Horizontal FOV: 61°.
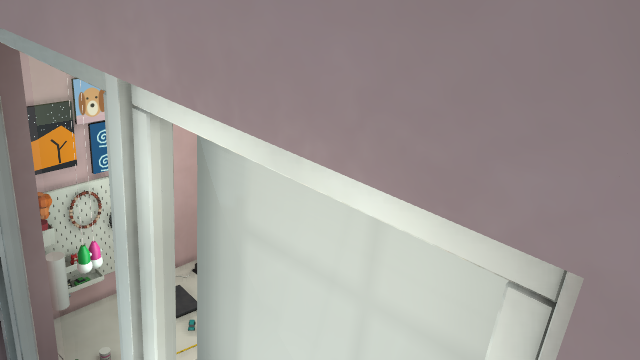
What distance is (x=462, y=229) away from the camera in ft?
1.75

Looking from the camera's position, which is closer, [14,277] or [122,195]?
[122,195]

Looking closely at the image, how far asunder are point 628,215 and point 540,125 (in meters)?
0.07

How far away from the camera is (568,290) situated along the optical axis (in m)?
0.46

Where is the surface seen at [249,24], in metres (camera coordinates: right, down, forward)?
(-0.064, -0.140, 0.489)

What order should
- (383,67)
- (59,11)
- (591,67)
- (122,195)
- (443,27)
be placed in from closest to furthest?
(591,67)
(443,27)
(383,67)
(59,11)
(122,195)

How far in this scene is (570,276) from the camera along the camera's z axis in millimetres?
451

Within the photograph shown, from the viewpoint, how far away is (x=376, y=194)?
59.5 cm

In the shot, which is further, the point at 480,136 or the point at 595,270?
the point at 480,136

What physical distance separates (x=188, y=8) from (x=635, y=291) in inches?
17.90

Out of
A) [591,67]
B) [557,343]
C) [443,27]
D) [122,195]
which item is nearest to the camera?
[591,67]

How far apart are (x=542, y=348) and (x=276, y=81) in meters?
0.34

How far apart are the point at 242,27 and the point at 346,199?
0.23m

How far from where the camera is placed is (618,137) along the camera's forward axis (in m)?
0.31

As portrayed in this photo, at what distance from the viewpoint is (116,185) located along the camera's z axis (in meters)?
0.96

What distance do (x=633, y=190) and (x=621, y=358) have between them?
11.0 centimetres

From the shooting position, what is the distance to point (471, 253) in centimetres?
53.3

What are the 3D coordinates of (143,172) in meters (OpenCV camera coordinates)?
(-0.301, -0.013, 0.926)

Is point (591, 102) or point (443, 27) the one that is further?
point (443, 27)

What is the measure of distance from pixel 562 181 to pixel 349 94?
173 millimetres

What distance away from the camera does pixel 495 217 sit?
37.3 cm

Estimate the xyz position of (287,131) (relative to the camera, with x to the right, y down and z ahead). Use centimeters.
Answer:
(-2.9, -4.4, 49.0)

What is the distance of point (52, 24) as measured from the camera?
752 millimetres
